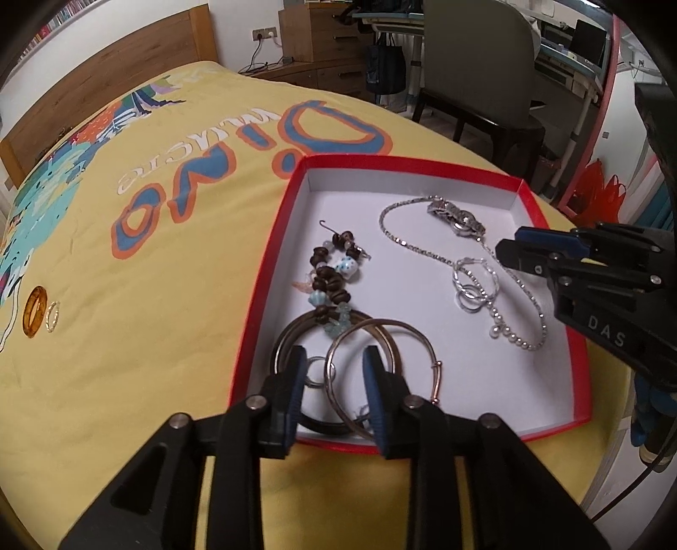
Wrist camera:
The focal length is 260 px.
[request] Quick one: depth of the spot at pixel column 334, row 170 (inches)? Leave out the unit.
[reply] 8.2
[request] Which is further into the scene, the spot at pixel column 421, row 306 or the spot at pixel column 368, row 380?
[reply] spot at pixel column 421, row 306
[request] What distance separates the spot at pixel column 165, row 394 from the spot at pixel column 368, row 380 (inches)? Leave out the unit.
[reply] 5.3
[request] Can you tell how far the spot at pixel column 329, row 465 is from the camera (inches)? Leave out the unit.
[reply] 4.6
